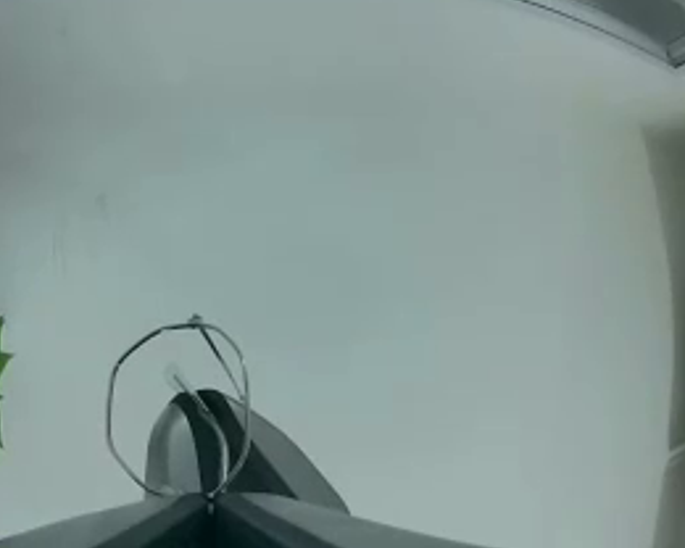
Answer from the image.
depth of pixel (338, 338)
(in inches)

29.8

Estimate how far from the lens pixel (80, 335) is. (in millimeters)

586

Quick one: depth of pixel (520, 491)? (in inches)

40.2

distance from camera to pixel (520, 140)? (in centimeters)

80.5

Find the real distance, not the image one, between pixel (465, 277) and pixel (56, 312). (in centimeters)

78.5

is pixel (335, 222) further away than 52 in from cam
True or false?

False.

